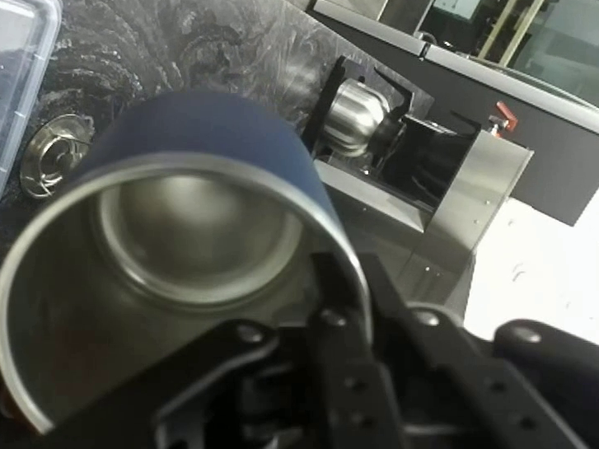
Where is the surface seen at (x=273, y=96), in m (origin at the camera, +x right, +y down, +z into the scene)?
(-0.049, -0.239, 1.128)

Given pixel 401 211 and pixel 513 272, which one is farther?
pixel 401 211

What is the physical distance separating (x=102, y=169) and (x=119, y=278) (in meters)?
0.081

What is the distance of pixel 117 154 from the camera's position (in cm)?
13.7

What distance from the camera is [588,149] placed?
10.365 ft

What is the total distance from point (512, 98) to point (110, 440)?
3.311 metres

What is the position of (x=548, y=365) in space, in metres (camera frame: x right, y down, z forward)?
(0.046, 0.026, 0.118)

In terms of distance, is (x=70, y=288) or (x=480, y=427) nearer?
(x=480, y=427)

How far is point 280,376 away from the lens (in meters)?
0.122

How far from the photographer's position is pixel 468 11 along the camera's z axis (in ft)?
15.398

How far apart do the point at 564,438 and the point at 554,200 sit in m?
3.495

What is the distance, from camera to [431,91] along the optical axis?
10.680 ft

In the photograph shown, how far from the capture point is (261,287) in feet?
0.721

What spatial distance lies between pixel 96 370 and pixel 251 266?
6.9 centimetres

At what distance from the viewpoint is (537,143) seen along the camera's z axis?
321.4cm

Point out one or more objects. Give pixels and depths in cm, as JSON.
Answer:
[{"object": "counter", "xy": [174, 13], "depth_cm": 69.1}]

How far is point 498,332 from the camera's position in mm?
128

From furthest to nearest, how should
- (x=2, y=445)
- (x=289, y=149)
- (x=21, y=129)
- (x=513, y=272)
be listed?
(x=513, y=272) → (x=2, y=445) → (x=21, y=129) → (x=289, y=149)
